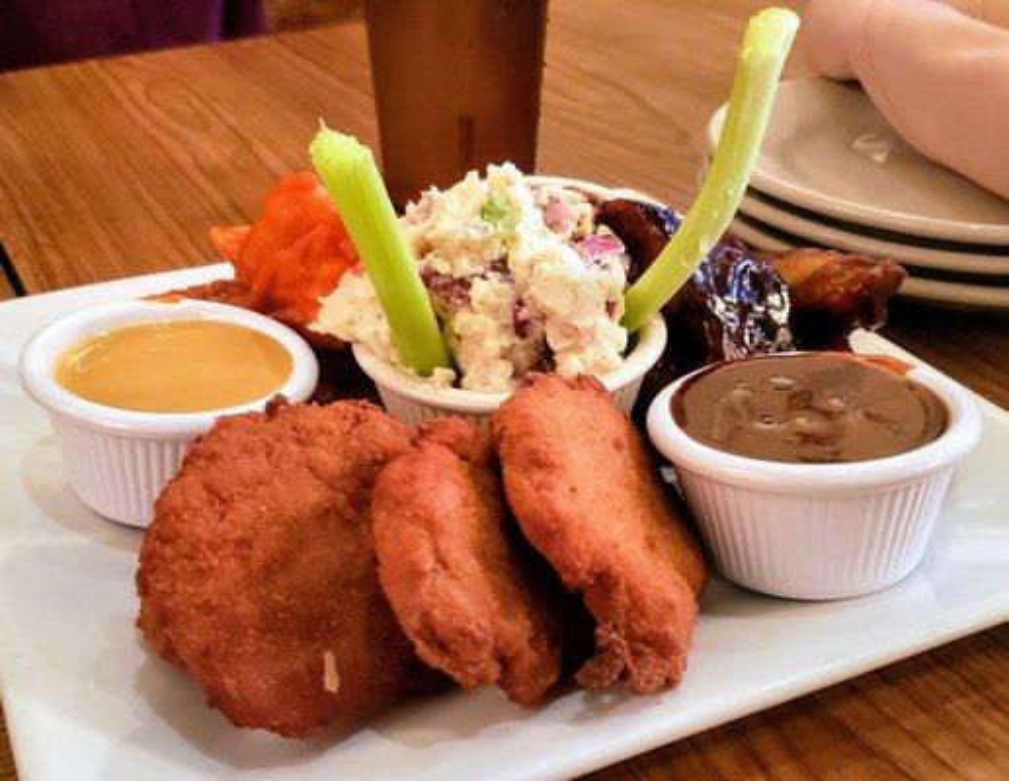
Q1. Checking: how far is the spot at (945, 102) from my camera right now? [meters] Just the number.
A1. 0.601

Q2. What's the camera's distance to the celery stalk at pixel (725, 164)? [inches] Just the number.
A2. 19.0

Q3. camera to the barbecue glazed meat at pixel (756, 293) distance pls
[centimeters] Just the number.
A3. 51.4

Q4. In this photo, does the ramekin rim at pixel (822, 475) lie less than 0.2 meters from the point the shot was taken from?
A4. no

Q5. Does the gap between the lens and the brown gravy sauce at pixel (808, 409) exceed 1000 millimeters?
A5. no

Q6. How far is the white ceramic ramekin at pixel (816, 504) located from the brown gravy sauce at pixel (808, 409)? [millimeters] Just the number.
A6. 27

